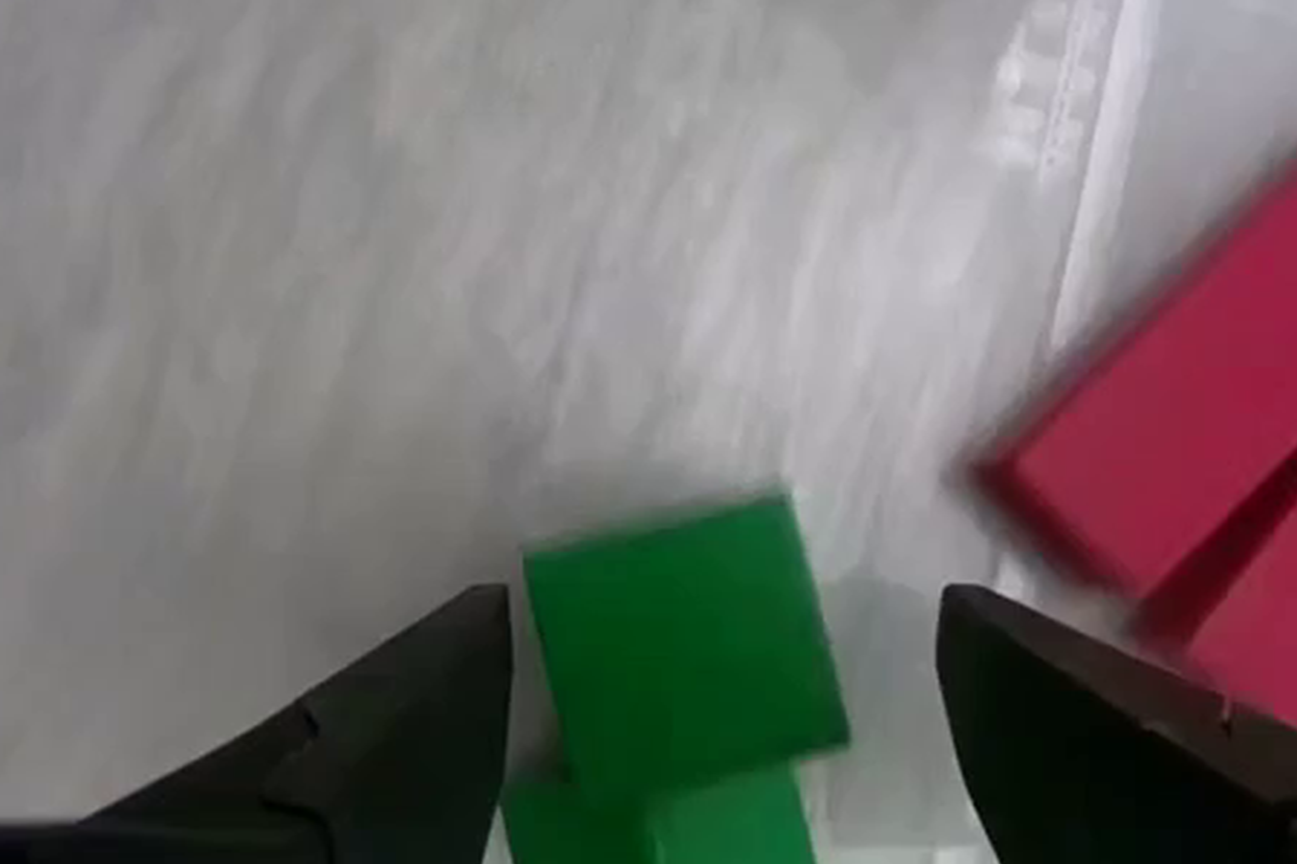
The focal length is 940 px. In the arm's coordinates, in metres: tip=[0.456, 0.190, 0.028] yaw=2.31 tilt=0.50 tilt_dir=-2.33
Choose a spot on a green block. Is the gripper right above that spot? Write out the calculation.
Green block: pixel (680, 645)
Where the gripper would land: (713, 627)
Offset right in the picture: about -0.004 m
Offset up in the picture: about -0.002 m
Picture right, in the arm's axes = (cos(yaw), sin(yaw)) = (cos(2.31), sin(2.31)) = (-0.674, 0.739)
Picture up, in the arm's axes = (-sin(yaw), cos(yaw)) = (-0.739, -0.674)
Move = offset right * picture right + offset up * picture up = -0.004 * (-0.674, 0.739) + (-0.002) * (-0.739, -0.674) = (0.004, -0.002) m
Target = tip + move = (0.456, 0.190) + (0.004, -0.002) = (0.460, 0.188) m
Length of the move = sqrt(0.004^2 + (-0.002)^2) = 0.004 m
Lined up (within 0.02 m)? 0.004 < 0.02, so yes
